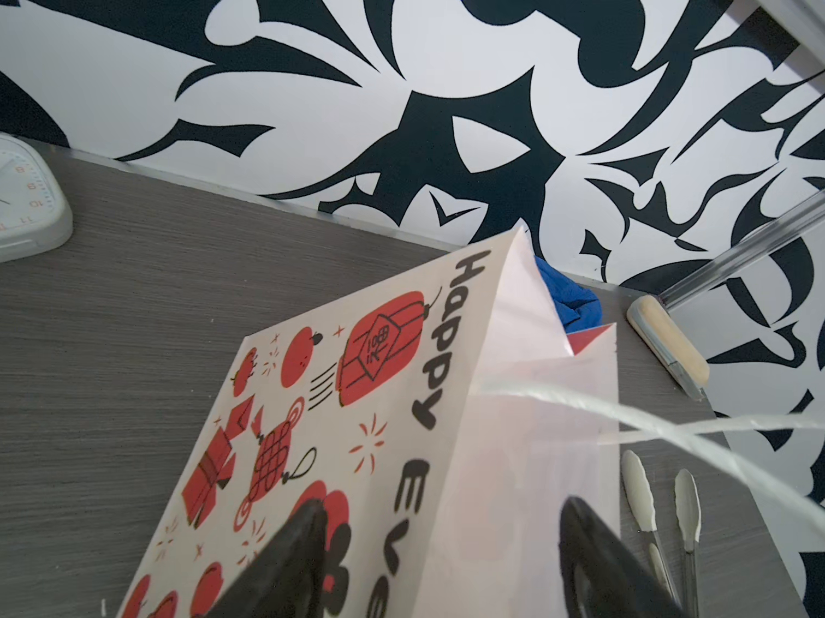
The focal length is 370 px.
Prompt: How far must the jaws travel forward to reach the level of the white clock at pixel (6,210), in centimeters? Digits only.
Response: 24

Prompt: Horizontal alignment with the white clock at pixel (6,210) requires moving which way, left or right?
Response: left

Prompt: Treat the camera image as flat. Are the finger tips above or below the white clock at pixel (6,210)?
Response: below

